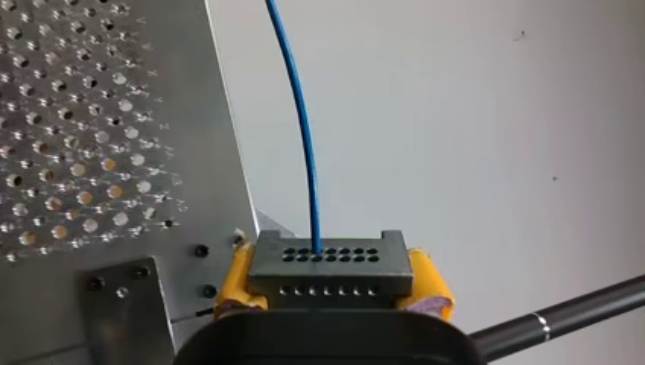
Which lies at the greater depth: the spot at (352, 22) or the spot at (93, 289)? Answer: The spot at (352, 22)
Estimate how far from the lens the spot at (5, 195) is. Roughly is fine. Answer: Roughly 31cm
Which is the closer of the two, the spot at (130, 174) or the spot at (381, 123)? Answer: The spot at (130, 174)
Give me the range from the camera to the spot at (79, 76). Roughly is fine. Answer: Roughly 33cm
